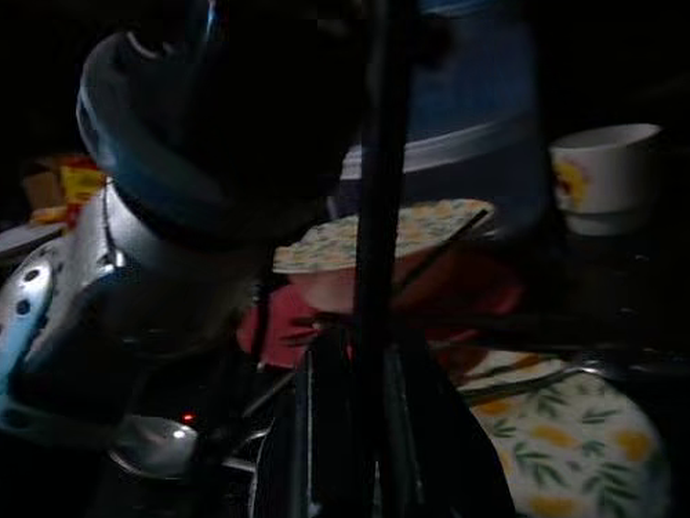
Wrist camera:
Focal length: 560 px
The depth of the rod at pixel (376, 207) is 3 inches.
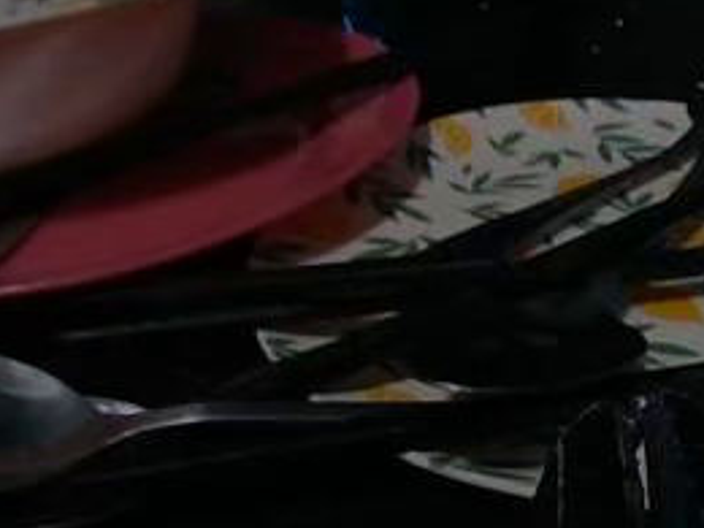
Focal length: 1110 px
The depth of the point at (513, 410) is 9 inches.
